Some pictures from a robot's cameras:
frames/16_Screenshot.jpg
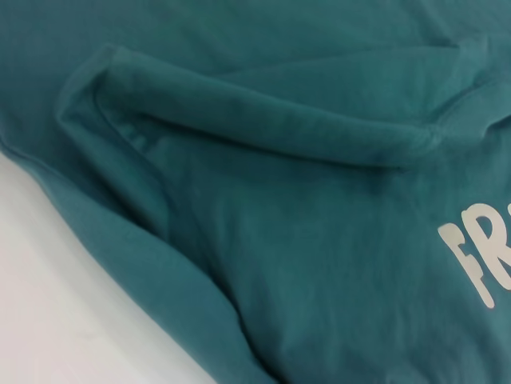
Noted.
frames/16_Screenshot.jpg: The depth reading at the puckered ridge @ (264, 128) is 9.9 inches.
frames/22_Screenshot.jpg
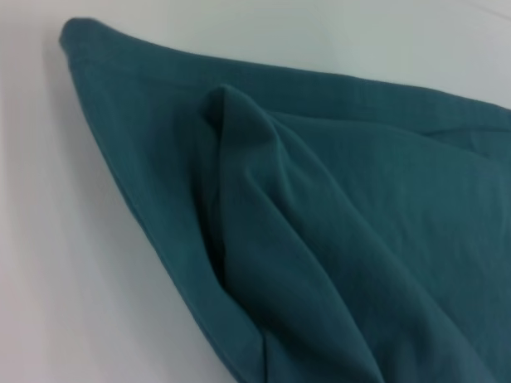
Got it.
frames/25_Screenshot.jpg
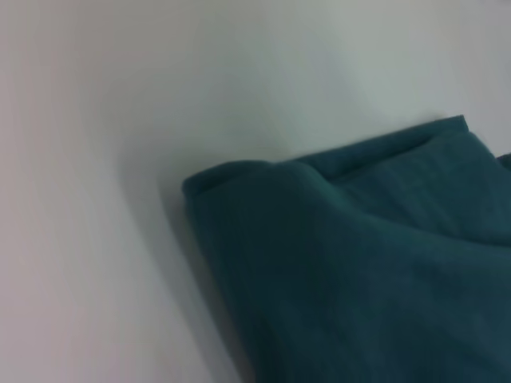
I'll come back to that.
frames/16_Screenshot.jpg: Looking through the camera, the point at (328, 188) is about 10.1 inches away.
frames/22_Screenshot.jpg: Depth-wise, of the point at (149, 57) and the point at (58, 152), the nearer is the point at (58, 152).
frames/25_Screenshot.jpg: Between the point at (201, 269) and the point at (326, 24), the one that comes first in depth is the point at (201, 269).
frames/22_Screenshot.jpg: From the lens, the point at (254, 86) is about 11.8 inches away.
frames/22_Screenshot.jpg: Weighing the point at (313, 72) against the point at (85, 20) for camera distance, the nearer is the point at (85, 20).
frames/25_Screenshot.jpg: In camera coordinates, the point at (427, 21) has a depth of 15.1 inches.
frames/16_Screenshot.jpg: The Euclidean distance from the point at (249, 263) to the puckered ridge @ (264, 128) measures 2.9 inches.
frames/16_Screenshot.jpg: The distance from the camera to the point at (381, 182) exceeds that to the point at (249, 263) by 2.1 inches.
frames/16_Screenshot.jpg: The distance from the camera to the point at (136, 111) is 9.2 inches.
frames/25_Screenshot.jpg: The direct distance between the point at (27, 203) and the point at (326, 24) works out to 8.3 inches.
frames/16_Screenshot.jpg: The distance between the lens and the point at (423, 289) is 9.8 inches.
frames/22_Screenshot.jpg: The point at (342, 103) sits 13.0 inches from the camera.
